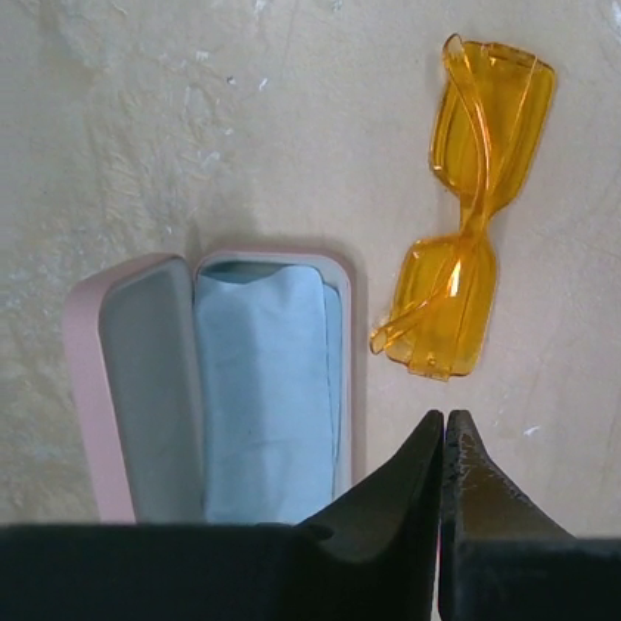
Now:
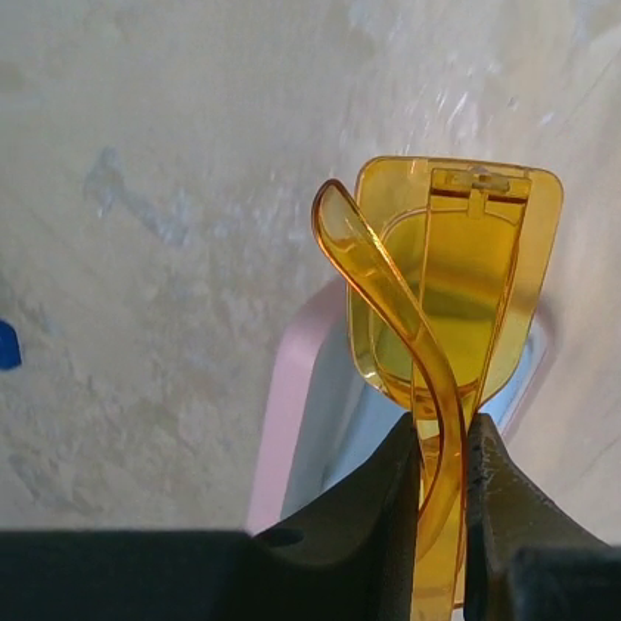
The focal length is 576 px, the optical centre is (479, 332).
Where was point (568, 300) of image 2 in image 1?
[352, 236]
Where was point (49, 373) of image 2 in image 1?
out of view
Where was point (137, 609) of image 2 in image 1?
on the gripper
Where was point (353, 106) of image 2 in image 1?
[94, 133]
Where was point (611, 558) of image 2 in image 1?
on the gripper
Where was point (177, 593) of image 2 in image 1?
on the gripper
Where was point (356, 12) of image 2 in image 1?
[62, 47]
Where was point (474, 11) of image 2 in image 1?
[164, 13]
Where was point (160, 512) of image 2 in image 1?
out of view
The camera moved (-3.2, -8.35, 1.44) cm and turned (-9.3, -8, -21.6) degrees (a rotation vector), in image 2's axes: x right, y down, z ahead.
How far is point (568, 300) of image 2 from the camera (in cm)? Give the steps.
In image 1: (352, 236)
Lens distortion: small
Without the rotation = (352, 236) rotated by (9.3, 8, 21.6) degrees = (492, 114)
Shift in y = 114 - 300 = -186 px
Pixels from centre = 114 - 332 = -218 px
Depth = (focal length × move down - pixels from centre × move ahead) / shift = (576 × (-8.35) - (-218) × 1.44) / (-186) = (-4809.6 - (-313.92)) / (-186) = -4495.68 / (-186) = 24.2 cm
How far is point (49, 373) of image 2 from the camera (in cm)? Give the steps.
In image 1: out of view, so can't triangulate
Depth ≈ 34.6 cm
